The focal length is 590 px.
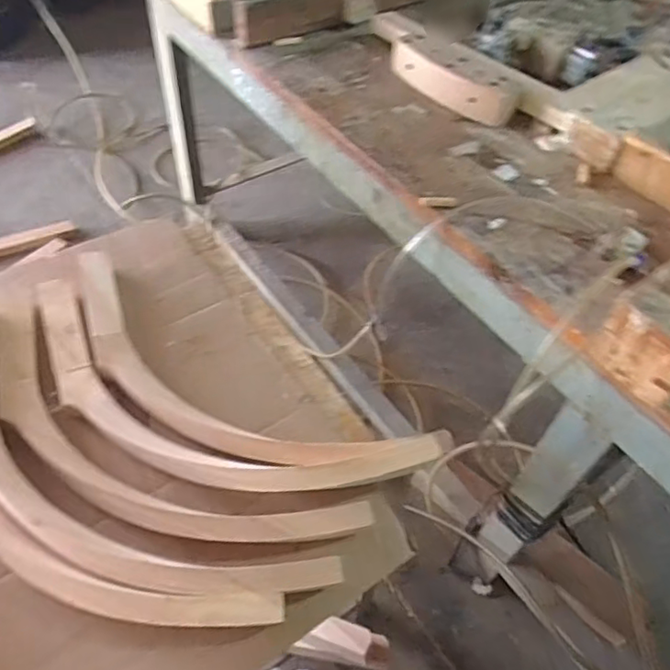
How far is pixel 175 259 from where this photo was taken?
1012 mm

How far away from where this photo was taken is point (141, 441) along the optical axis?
746 millimetres

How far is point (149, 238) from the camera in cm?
104.5

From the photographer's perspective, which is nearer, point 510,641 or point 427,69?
point 427,69

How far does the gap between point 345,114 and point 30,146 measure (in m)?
1.97

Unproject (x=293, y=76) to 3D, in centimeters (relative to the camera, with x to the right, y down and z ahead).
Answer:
(-8.2, -50.9, 116.2)

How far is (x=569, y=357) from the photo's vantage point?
2.516ft

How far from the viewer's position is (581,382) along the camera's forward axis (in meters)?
0.78

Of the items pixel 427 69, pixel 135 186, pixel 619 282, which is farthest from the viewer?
pixel 135 186

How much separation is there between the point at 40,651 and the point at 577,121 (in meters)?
1.08

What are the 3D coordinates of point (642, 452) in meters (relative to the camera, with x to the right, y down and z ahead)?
(0.388, 0.149, 0.745)

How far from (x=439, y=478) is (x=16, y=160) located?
6.916 ft

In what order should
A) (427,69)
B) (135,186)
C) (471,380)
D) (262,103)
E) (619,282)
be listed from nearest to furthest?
(619,282)
(427,69)
(262,103)
(471,380)
(135,186)

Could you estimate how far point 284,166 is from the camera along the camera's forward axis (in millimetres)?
2197

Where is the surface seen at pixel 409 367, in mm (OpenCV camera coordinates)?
(230, 100, 1814)

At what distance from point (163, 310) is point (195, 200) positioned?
43.59 inches

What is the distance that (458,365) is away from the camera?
1724 mm

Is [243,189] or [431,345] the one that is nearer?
[431,345]

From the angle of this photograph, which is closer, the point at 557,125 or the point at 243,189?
the point at 557,125

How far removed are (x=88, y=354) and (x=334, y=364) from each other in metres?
0.77

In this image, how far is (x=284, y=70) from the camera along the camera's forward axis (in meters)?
1.17

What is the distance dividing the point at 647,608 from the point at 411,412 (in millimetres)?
672

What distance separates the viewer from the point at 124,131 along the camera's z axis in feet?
8.41
